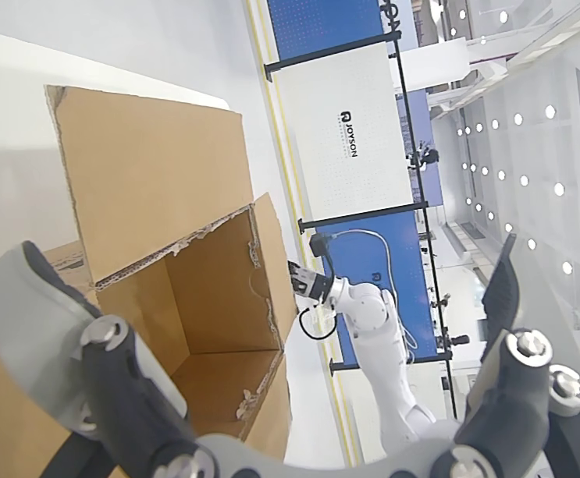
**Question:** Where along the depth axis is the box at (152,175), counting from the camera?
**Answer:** 29.6 cm.

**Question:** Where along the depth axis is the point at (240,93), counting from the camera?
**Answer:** 262.8 cm.

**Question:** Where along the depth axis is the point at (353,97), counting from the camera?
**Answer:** 301.2 cm.

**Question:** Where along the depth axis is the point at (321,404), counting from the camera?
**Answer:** 335.4 cm.

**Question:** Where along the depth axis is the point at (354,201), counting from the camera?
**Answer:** 323.7 cm.

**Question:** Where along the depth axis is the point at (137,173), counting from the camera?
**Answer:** 28.0 cm.

